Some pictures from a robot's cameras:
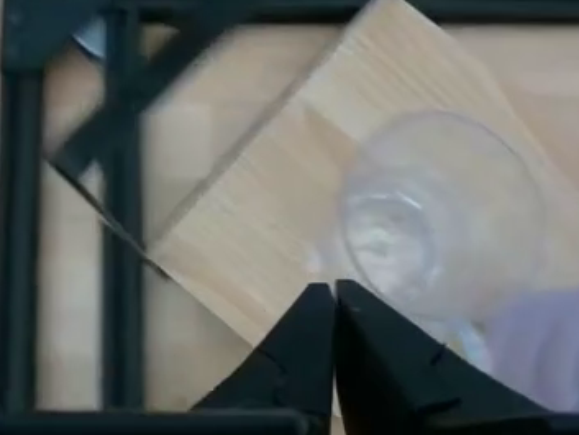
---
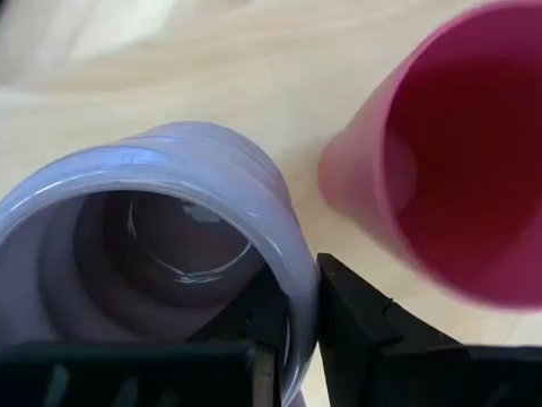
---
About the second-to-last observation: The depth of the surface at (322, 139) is 261 millimetres.
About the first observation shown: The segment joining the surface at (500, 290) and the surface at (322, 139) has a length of 112 millimetres.
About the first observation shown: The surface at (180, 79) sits 297 millimetres from the camera.
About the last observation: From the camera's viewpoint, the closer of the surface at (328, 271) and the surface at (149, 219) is the surface at (328, 271).
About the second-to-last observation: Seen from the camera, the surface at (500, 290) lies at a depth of 257 millimetres.
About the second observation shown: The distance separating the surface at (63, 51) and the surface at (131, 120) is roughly 90 millimetres.
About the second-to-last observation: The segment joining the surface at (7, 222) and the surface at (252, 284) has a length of 126 millimetres.
